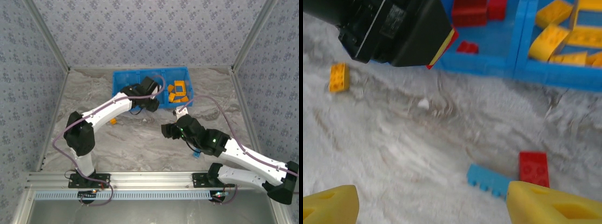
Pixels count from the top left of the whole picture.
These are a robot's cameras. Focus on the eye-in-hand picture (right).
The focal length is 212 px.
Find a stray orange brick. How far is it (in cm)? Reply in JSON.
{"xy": [338, 78], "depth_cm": 40.7}
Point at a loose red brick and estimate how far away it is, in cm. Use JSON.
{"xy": [533, 168], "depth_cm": 26.0}
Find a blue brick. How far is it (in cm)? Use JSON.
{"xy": [488, 181], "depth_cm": 25.5}
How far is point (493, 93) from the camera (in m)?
0.339
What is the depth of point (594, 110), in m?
0.291
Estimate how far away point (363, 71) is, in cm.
42.9
